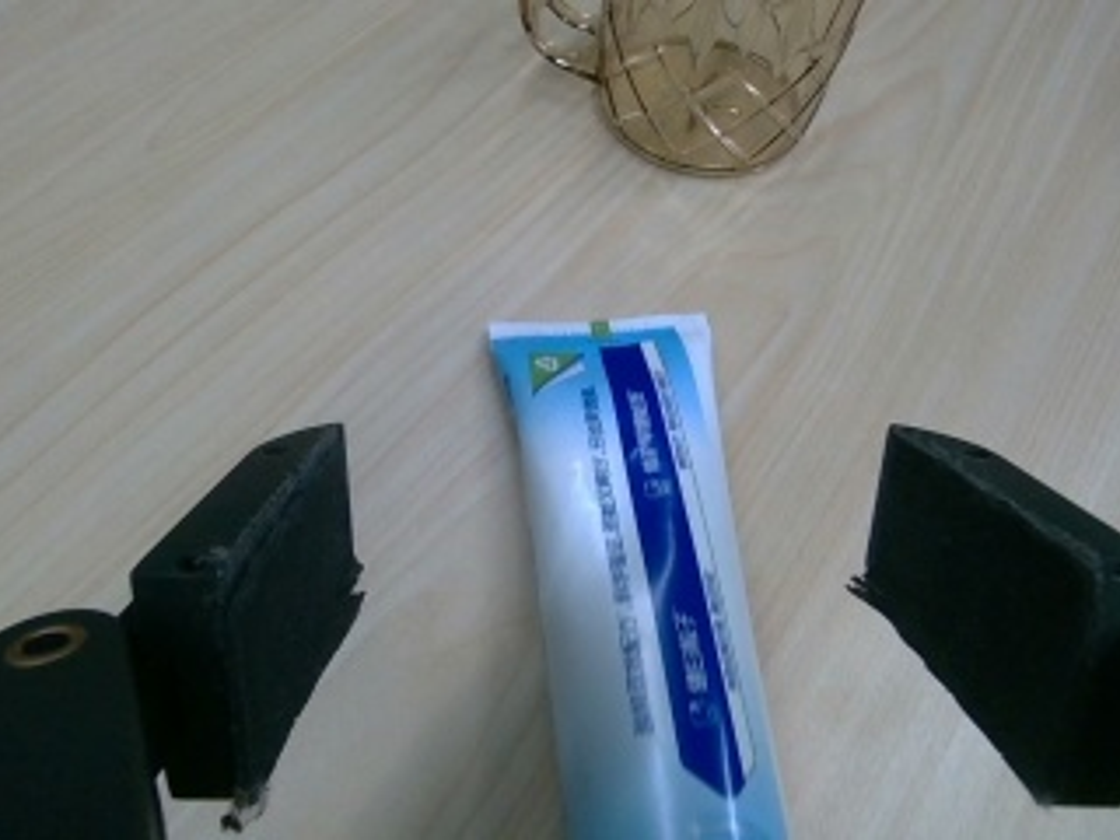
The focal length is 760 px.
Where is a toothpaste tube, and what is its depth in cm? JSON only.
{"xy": [666, 761], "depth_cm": 13.2}
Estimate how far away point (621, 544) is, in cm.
15.7
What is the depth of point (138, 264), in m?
0.216
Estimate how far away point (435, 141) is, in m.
0.242
